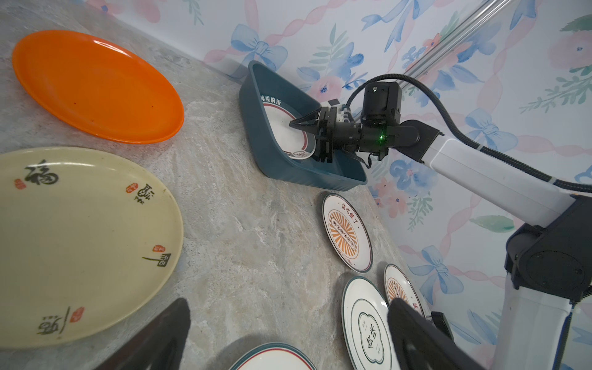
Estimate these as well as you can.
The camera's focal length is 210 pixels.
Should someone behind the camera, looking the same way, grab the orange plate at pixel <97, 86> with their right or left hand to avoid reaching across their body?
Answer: Left.
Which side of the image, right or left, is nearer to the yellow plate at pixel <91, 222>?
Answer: Left.
